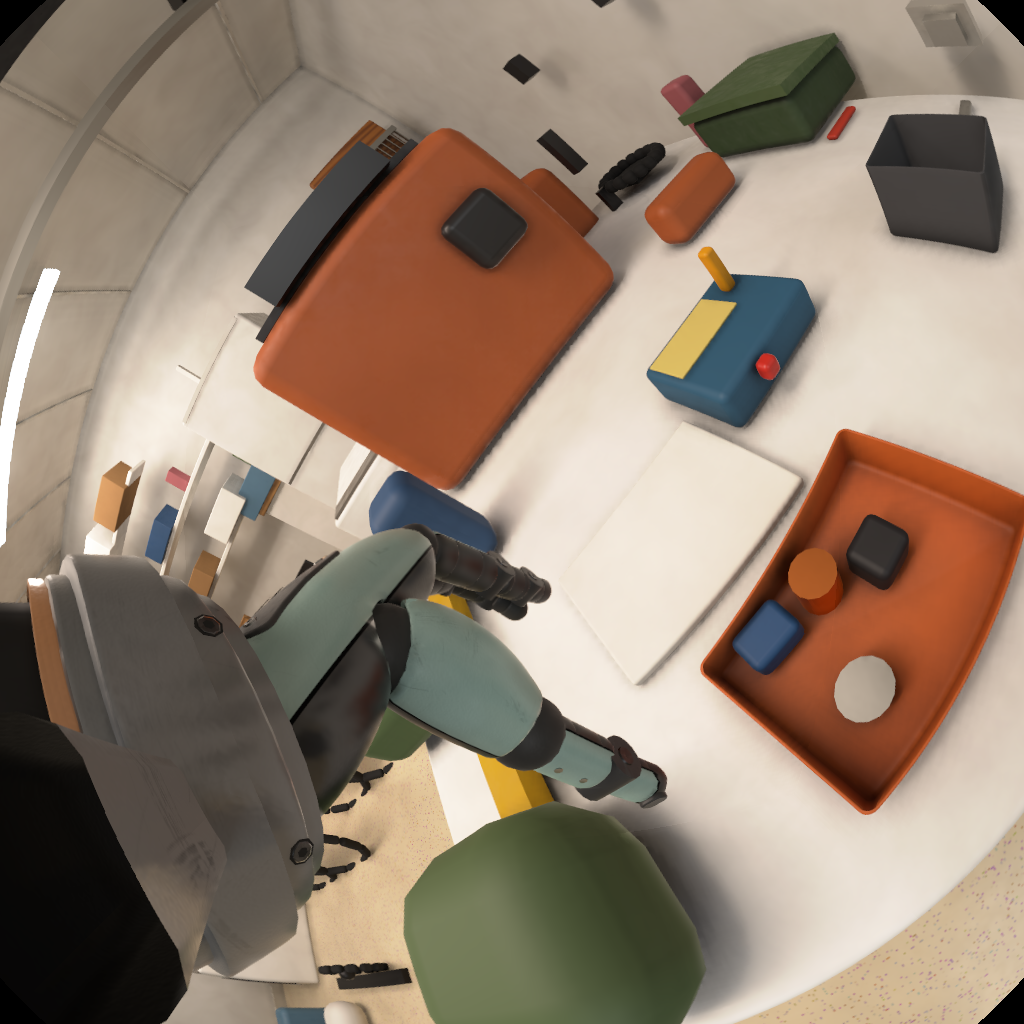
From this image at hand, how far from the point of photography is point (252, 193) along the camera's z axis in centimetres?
218.0

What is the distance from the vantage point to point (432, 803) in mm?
1583

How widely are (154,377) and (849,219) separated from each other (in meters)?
4.250

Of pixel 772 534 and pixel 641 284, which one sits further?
pixel 641 284

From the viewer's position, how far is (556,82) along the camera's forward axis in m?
1.259

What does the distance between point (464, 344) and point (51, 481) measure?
13.891 feet

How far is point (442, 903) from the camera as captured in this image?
230 millimetres

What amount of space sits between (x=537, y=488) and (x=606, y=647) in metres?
0.346

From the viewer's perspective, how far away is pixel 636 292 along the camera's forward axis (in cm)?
78.0

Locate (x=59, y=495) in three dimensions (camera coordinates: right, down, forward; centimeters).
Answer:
(-436.7, -15.9, 230.8)

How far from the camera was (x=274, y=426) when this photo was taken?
87.47 inches

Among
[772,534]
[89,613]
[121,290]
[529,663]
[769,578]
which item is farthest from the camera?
[121,290]

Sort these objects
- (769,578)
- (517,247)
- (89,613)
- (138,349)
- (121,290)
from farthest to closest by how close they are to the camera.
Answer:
(138,349) > (121,290) > (517,247) > (769,578) > (89,613)

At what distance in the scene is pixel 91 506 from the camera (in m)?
2.656

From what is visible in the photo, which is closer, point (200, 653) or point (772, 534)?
point (200, 653)

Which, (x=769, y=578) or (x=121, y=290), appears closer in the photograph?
(x=769, y=578)

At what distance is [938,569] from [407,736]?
689 millimetres

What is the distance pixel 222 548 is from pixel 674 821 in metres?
4.330

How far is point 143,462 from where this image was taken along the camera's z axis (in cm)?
248.8

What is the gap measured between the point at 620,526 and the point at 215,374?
8.234 ft

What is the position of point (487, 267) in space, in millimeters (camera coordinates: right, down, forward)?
(-48, -480, 722)

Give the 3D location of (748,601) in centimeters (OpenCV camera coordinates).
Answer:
(20.1, 7.6, 31.0)

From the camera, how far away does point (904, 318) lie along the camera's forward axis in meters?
0.300
